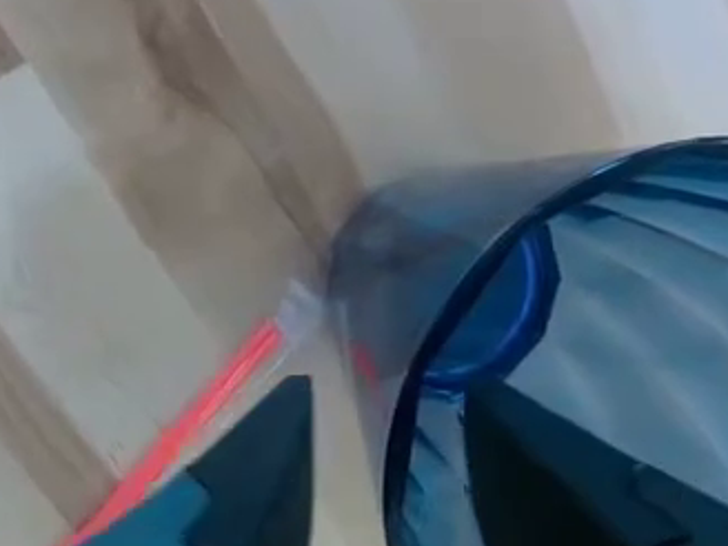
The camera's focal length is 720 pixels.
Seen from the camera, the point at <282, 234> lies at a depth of 8 in.
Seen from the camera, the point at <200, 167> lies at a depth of 7 in.
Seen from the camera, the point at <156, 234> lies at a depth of 7 in.
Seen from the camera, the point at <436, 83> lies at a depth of 8 in.
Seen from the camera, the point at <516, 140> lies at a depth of 8 in.
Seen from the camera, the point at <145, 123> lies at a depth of 7 in.
